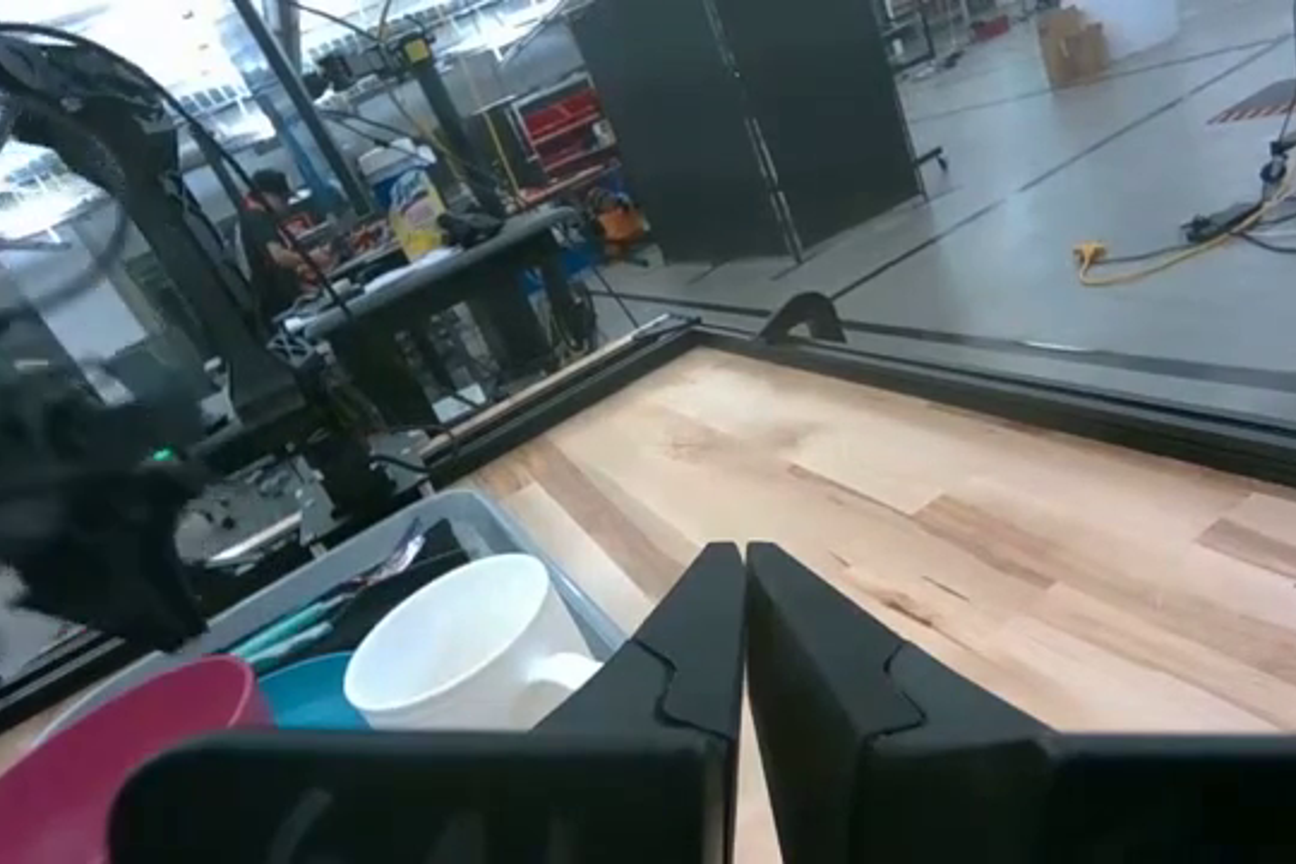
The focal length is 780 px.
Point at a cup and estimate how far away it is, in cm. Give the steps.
Pixel: (474, 661)
Edges: (366, 718), (565, 607)
Apparent size = sqrt((565 - 366)^2 + (718 - 607)^2) = 228 px
True size ≈ 7.8 cm
Distance from the camera = focal length * true size / apparent size = 780 * 7.8 / 228 = 26.7 cm
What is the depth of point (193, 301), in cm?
61.9
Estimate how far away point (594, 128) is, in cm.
371.8
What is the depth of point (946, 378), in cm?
50.4
